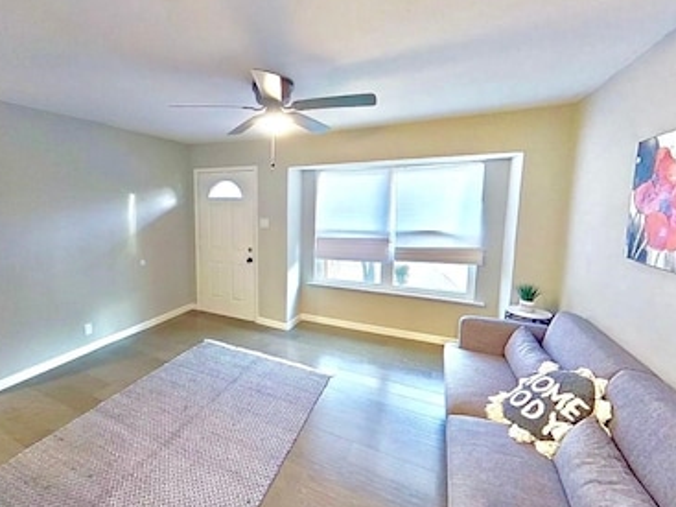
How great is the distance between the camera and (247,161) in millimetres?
4271

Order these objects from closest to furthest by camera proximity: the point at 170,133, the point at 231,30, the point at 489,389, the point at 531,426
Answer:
the point at 231,30
the point at 531,426
the point at 489,389
the point at 170,133

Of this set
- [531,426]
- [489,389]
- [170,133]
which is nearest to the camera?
[531,426]

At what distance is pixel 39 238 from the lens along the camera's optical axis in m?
2.69

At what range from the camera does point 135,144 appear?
3.62 meters

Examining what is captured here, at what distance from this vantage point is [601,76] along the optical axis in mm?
2676

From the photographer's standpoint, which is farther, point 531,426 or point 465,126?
point 465,126

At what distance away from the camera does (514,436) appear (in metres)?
2.08

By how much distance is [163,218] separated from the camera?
4182 millimetres

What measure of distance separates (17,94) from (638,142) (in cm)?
413

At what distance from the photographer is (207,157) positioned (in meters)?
4.45

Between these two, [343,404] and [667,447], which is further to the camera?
[343,404]

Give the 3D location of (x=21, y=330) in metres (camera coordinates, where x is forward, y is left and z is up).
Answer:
(2.61, 2.82, -0.69)

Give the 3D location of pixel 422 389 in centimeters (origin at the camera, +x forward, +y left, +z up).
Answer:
(327, -62, -114)

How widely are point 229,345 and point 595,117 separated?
370 cm

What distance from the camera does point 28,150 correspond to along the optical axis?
8.32 feet

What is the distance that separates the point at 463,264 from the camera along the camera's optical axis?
13.7 ft

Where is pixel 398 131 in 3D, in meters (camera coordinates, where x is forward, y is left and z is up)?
(3.78, -0.53, 1.26)

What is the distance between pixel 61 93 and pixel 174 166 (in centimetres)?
205

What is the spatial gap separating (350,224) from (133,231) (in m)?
2.62

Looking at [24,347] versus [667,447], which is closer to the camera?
[667,447]

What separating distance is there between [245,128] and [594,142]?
2.52 m

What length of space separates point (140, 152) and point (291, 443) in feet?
11.3
